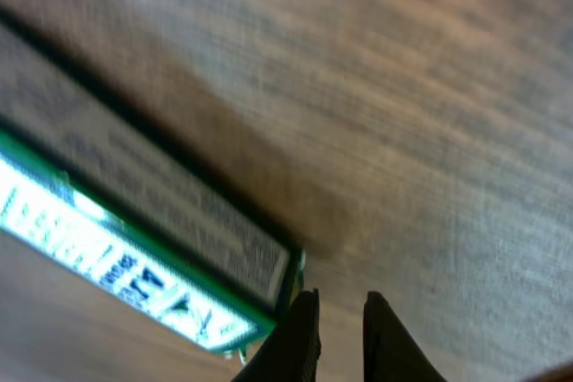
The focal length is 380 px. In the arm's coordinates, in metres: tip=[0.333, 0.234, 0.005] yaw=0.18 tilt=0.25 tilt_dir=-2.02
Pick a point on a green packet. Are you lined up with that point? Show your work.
Green packet: pixel (85, 182)
Spot straight below the gripper: (348, 257)
Offset right in the picture ≈ -0.048 m
Offset up in the picture ≈ 0.039 m
Picture right, in the arm's axes = (cos(yaw), sin(yaw)) = (cos(0.18), sin(0.18)) = (0.984, 0.179)
Picture up, in the arm's axes = (-sin(yaw), cos(yaw)) = (-0.179, 0.984)
Move = offset right * picture right + offset up * picture up = -0.048 * (0.984, 0.179) + 0.039 * (-0.179, 0.984) = (-0.054, 0.030) m
New position = tip + move = (0.333, 0.234) + (-0.054, 0.030) = (0.279, 0.264) m
Distance to move = sqrt((-0.054)^2 + 0.030^2) = 0.062 m
Lined up (within 0.02 m)? 0.062 >= 0.02, so no
